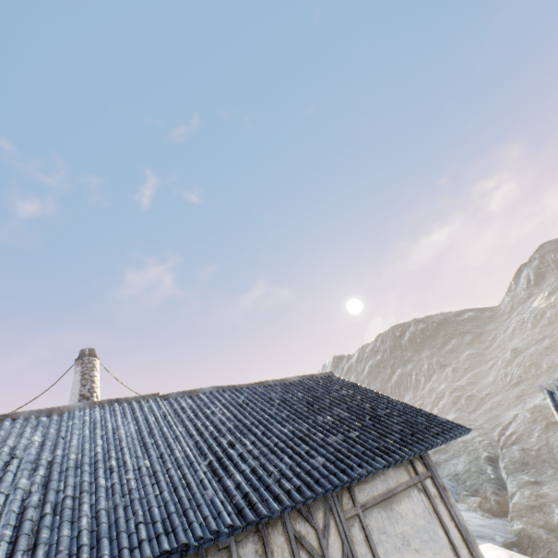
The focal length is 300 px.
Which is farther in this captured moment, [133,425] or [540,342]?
[540,342]

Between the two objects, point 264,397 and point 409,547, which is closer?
point 409,547

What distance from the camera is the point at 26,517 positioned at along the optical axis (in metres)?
3.40

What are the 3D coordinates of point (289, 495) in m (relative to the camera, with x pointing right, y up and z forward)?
(0.14, -3.13, 4.15)

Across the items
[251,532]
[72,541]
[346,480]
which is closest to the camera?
[72,541]

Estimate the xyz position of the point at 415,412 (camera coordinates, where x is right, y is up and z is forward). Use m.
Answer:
(3.44, -3.41, 7.39)

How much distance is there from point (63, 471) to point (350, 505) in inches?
181

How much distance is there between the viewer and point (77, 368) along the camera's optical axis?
9.94 m

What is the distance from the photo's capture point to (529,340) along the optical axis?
192ft

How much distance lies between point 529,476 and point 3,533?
38.9 metres

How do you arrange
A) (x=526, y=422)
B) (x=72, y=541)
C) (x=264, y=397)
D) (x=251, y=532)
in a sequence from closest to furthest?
1. (x=72, y=541)
2. (x=251, y=532)
3. (x=264, y=397)
4. (x=526, y=422)

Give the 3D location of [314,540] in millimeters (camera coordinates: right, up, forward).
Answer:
(523, -3974, 4356)

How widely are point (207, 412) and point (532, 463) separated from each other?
123 ft

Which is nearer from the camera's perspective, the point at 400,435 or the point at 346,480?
the point at 346,480

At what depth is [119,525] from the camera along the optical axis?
3.37 m

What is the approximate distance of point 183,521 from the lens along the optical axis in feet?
11.6

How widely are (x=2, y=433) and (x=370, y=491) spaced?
22.1 ft

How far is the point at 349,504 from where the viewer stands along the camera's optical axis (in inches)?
195

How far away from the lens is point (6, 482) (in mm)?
3992

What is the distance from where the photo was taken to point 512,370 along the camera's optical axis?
52.8 m

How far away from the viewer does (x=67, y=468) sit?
14.3ft

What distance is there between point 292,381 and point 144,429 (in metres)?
4.92

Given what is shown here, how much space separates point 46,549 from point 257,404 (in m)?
4.70
